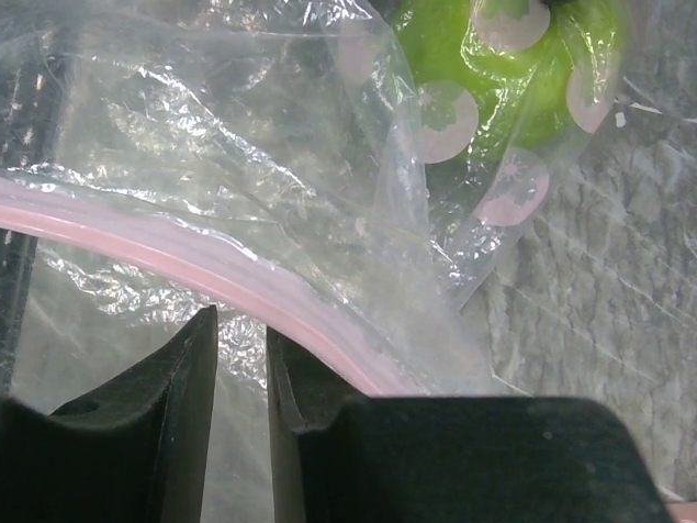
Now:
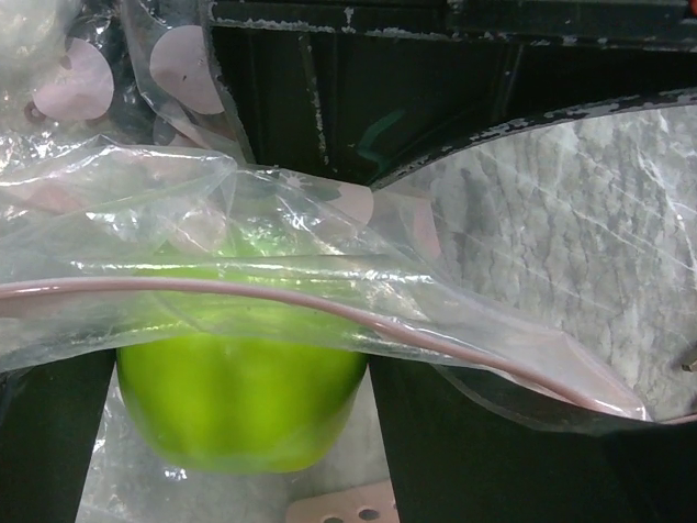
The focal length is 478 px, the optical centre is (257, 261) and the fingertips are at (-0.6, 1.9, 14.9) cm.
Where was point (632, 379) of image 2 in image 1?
[673, 452]
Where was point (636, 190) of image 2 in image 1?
[681, 267]
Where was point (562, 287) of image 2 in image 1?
[605, 350]
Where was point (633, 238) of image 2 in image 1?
[677, 312]
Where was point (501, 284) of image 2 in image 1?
[546, 340]
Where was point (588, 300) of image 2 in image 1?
[631, 367]
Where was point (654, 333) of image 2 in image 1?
out of view
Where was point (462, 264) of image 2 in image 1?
[510, 316]
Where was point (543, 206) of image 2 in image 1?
[591, 271]
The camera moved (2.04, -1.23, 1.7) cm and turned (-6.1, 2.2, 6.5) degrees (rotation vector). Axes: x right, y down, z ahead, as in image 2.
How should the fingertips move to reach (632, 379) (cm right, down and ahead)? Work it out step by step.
Match in image 1: (673, 452)
Lens distortion: small
With the camera's turn undone = (673, 452) rotated by (6.1, -2.2, -6.5) degrees = (645, 347)
Disparity in y = 347 − 379 = -32 px
Pixels from centre = 347 − 261 = 86 px
Depth = (focal length × move down − pixels from centre × move ahead) / disparity = (478 × (-1.23) − 86 × 1.7) / (-32) = (-587.94 − 146.2) / (-32) = -734.14 / (-32) = 22.9 cm
Right of the camera ≈ 18.2 cm
Down from the camera ≈ 5.7 cm
From the fingertips = (right, down, depth) − fingertips = (18.2, 5.7, 22.9) − (-0.6, 1.9, 14.9) = (18.8, 3.8, 8.0) cm
Between the fingers? no
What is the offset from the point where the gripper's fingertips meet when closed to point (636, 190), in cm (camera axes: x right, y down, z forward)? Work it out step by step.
Match in image 1: (681, 267)
Lens distortion: small
With the camera's turn undone = (681, 267) rotated by (6.1, -2.2, -6.5) degrees = (648, 171)
Disparity in y = 171 − 190 = -19 px
Pixels from centre = 171 − 261 = -90 px
Depth = (focal length × move down − pixels from centre × move ahead) / disparity = (478 × (-1.23) − (-90) × 1.7) / (-19) = (-587.94 − (-153)) / (-19) = -434.94 / (-19) = 22.9 cm
Right of the camera ≈ 18.4 cm
Down from the camera ≈ -3.4 cm
From the fingertips = (right, down, depth) − fingertips = (18.4, -3.4, 22.9) − (-0.6, 1.9, 14.9) = (19.0, -5.3, 8.0) cm
Between the fingers? no
